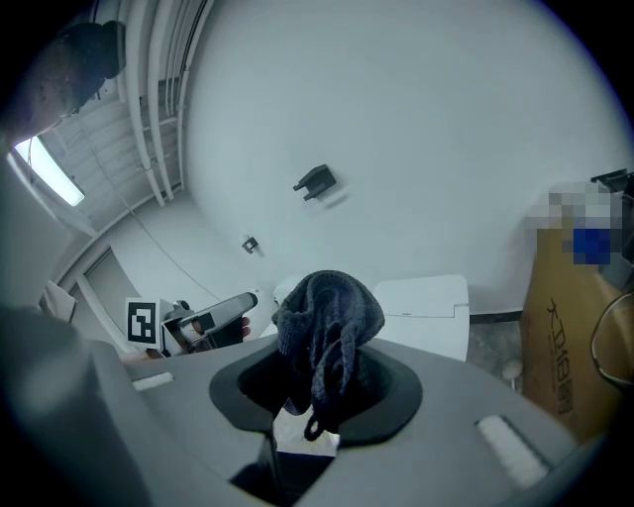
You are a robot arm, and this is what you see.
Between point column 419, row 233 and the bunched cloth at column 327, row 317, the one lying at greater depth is point column 419, row 233.
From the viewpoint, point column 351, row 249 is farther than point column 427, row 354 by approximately 0.789 m.
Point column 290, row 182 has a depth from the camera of 0.787 m.
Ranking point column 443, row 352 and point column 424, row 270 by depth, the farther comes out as point column 424, row 270.
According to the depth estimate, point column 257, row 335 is 1.622 m from the camera.
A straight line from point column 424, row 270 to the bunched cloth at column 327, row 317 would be 0.771 m long.
